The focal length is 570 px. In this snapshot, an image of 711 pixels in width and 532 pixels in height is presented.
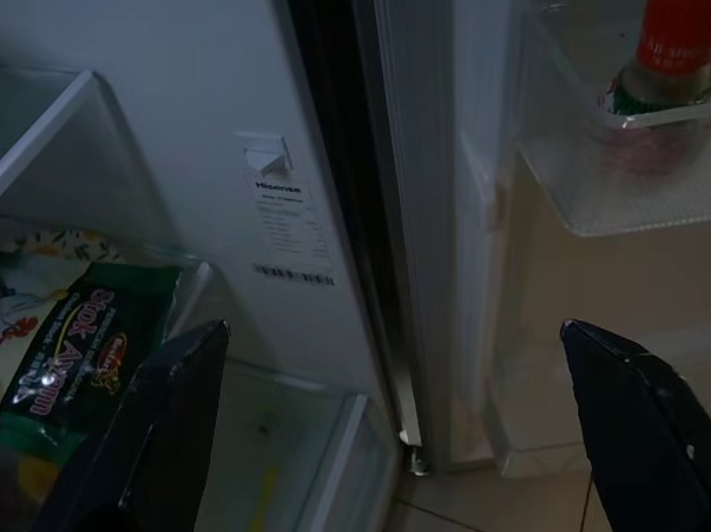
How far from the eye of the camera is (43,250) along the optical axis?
1.659ft

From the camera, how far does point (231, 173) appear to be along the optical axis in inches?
14.96

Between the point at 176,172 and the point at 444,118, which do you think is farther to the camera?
the point at 176,172

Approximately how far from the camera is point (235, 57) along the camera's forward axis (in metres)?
0.310

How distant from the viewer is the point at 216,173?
0.384 m

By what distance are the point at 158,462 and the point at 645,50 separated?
0.781 ft

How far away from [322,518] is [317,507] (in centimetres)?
1.2

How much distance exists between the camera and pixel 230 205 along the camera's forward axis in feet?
1.340

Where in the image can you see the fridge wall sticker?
(282,216)

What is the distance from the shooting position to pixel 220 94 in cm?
33.1

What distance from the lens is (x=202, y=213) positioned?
42.9cm

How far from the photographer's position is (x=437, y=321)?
1.500 ft

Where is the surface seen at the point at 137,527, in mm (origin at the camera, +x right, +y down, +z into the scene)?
(-26, 31, 65)

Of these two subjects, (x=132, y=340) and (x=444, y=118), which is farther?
(x=132, y=340)

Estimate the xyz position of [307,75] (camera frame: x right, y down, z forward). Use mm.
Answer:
(-27, -109, 324)

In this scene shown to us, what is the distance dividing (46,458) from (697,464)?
0.449 metres

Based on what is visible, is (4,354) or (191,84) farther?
(4,354)

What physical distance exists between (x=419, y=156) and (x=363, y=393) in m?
0.362
